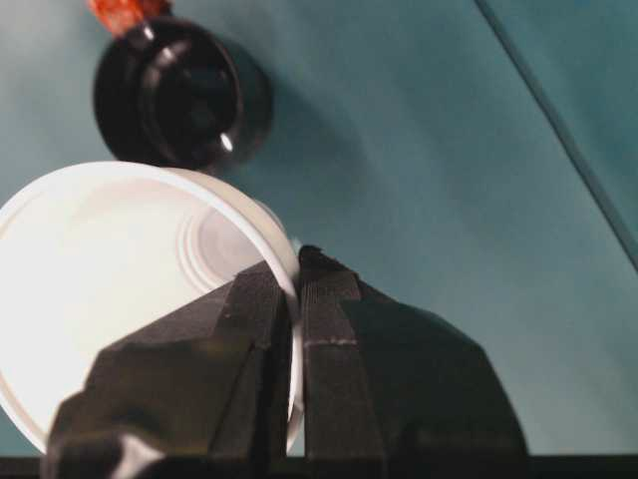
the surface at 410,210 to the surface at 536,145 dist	7.4 centimetres
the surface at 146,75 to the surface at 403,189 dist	14.3 centimetres
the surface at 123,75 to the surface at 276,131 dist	8.7 centimetres
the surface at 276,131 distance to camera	34.2 centimetres
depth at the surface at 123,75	28.8 centimetres
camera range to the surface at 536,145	32.3 centimetres
